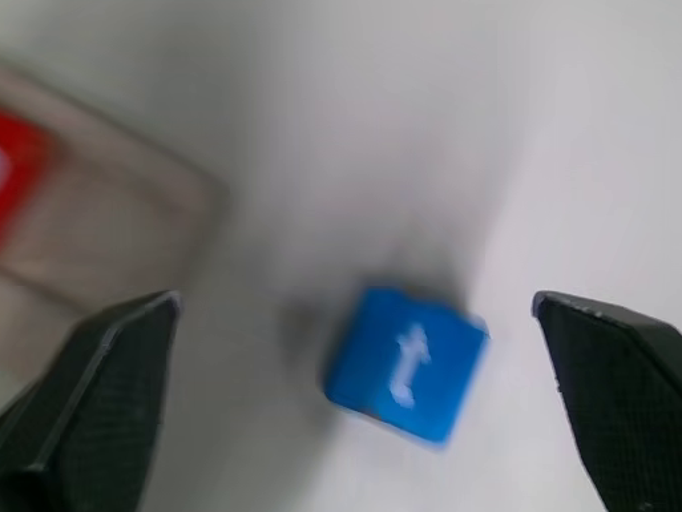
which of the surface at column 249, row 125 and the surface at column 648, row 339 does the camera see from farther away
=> The surface at column 249, row 125.
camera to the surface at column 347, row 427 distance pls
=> Approx. 150 mm.
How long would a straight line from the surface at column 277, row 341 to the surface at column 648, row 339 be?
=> Approx. 100 mm.
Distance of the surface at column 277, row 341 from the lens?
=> Approx. 153 mm.
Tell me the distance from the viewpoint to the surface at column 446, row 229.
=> Approx. 168 mm.
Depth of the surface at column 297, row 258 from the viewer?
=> Approx. 161 mm.
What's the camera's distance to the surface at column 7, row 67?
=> Approx. 154 mm.
